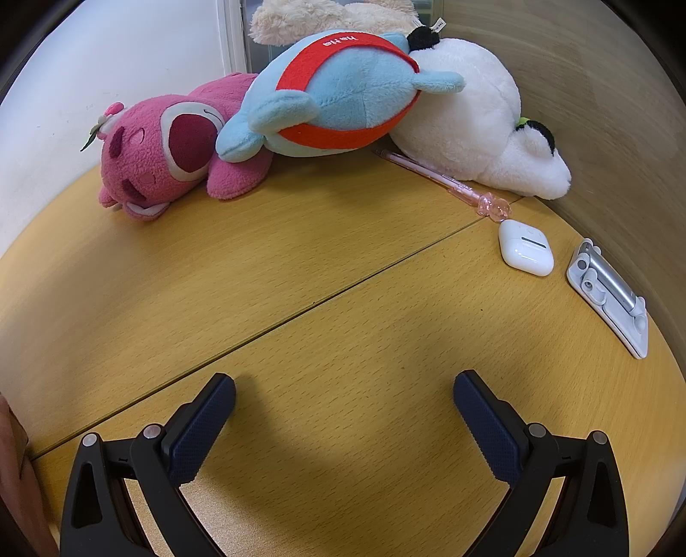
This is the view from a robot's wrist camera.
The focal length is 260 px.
Please report the distance between the lens and the table seen at (343, 309). (Unit: millimetres) Answer in JSON.
Answer: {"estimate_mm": 142}
I need to know which of the point at (319, 493) and the point at (355, 294) is farther from the camera. Answer in JSON.
Answer: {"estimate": "point at (355, 294)"}
the depth at the point at (330, 442)? (Unit: millimetres) Answer in JSON.
Answer: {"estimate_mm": 101}
How much distance separates the camera from the point at (562, 345)? (Unit: millimetres) Answer in JSON.
Answer: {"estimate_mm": 123}
Range to the point at (428, 403)? (Unit: millimetres) Answer in JSON.
Answer: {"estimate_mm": 111}
How much distance separates the camera from the point at (181, 309)? (Unit: millimetres) Answer in JSON.
Answer: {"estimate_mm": 142}
